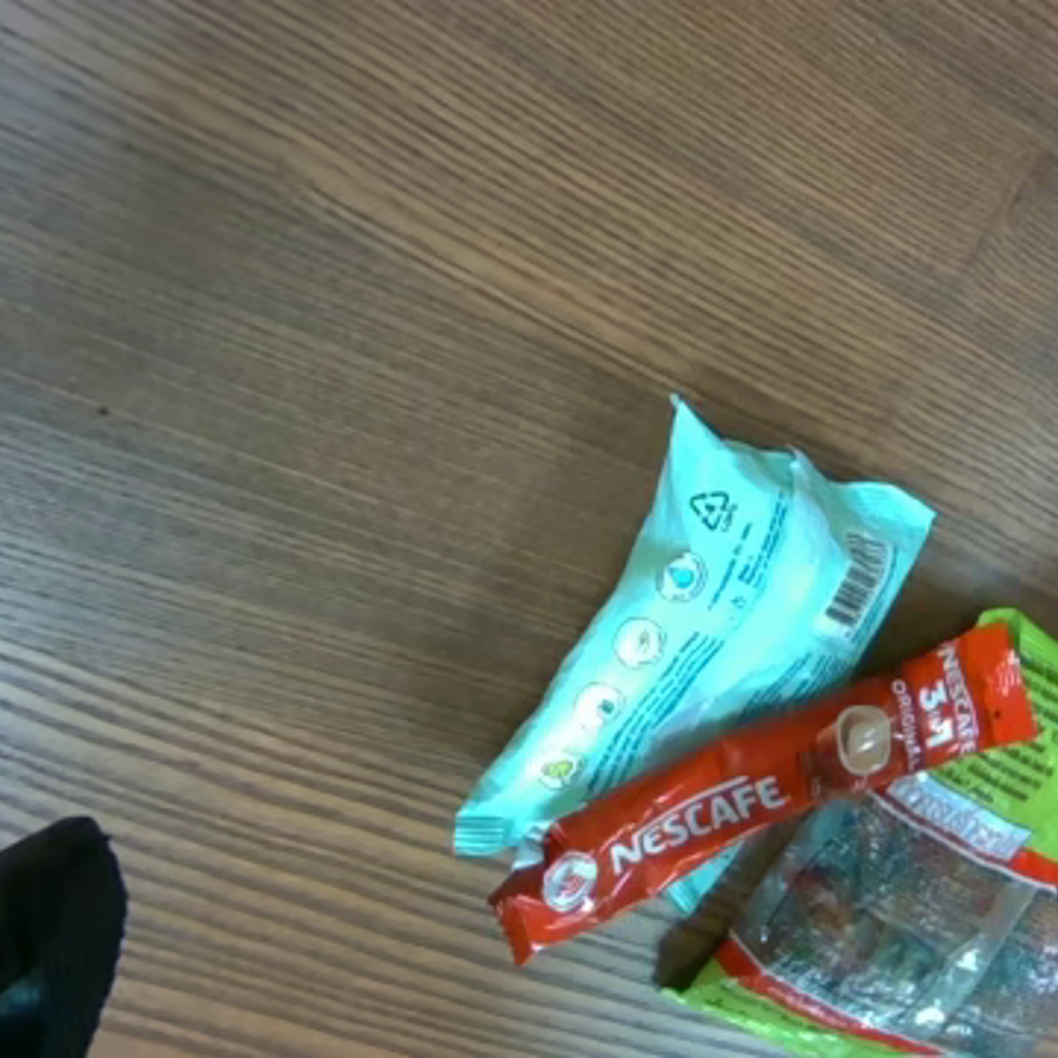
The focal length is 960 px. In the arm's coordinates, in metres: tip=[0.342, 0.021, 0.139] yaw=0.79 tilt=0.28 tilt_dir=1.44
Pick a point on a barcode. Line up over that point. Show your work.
Barcode: at (868, 548)
Where the gripper would land: (455, 497)
Offset right in the image: about 0.101 m
Offset up in the image: about -0.012 m
Image right, in the arm's axes = (cos(yaw), sin(yaw)) = (cos(0.79), sin(0.79)) = (0.704, 0.710)
Image up, in the arm's axes = (-sin(yaw), cos(yaw)) = (-0.710, 0.704)
Move = offset right * image right + offset up * image up = 0.101 * (0.704, 0.710) + (-0.012) * (-0.710, 0.704) = (0.080, 0.063) m
Target = tip + move = (0.342, 0.021) + (0.080, 0.063) = (0.422, 0.084) m
Distance to move = sqrt(0.080^2 + 0.063^2) = 0.102 m
Lined up before the move (within 0.02 m)? 0.102 >= 0.02, so no
